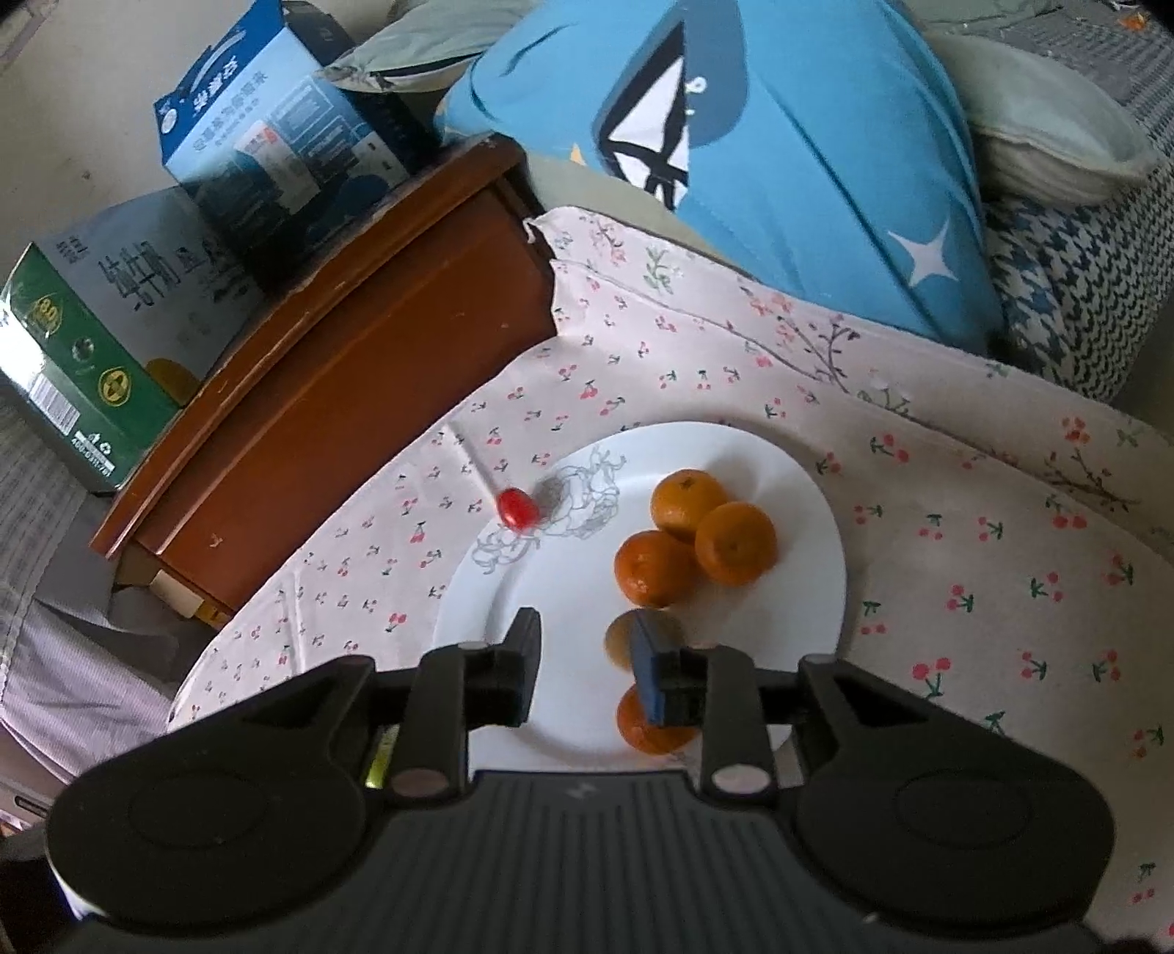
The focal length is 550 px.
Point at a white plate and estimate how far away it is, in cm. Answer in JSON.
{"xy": [558, 588], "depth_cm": 27.8}
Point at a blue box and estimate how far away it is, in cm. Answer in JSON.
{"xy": [279, 118], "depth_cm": 41.1}
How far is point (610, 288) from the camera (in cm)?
34.4
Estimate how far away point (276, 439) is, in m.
0.40
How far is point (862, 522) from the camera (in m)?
0.21
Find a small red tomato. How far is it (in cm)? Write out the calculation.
Position in the image: (516, 508)
Endpoints: (508, 489), (527, 530)
Span in the image = sqrt((527 - 508)**2 + (530 - 489)**2) = 45 px
Real span ~ 2.6 cm
Depth = focal length * real span / span in the image = 550 * 2.6 / 45 = 31.8 cm
